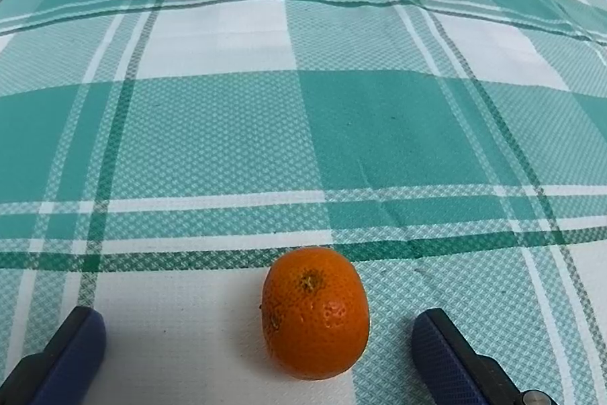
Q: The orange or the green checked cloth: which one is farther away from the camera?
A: The green checked cloth
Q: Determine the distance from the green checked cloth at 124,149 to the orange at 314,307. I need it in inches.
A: 4.1 inches
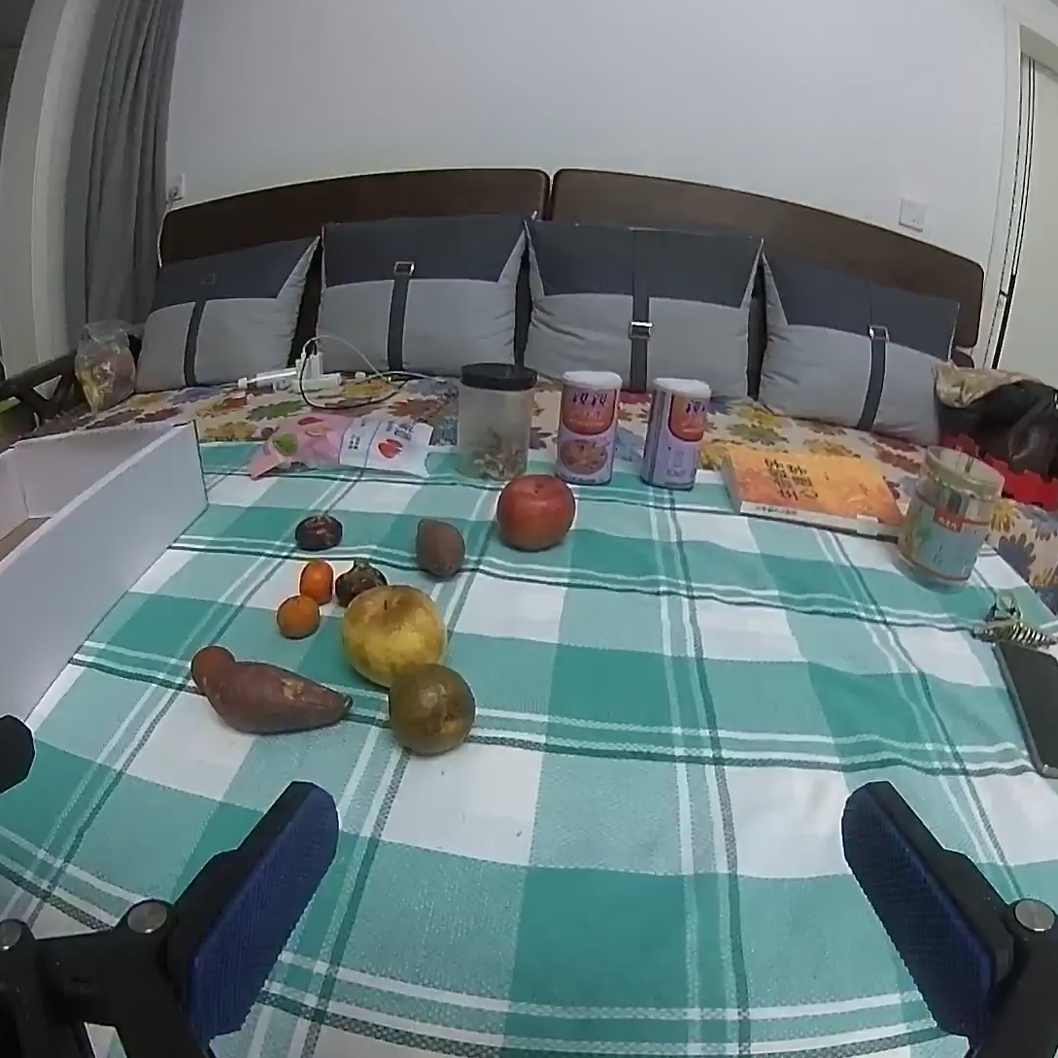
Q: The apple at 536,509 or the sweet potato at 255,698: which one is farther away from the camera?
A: The apple
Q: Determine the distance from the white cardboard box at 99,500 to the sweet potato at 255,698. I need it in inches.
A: 10.0 inches
